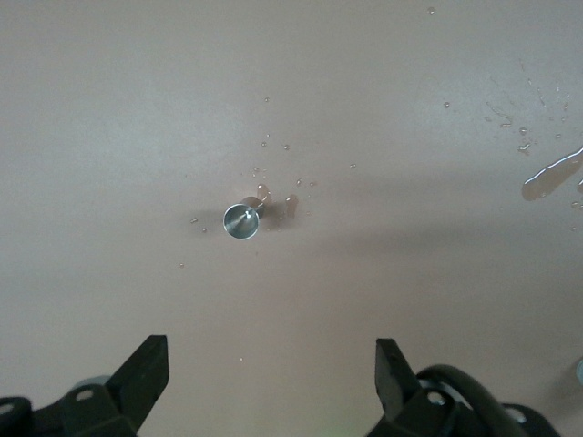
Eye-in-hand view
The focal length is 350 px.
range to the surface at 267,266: 0.604 metres.
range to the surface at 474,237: 0.600 metres.
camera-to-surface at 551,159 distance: 0.578 metres.
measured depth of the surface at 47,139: 0.559 metres.
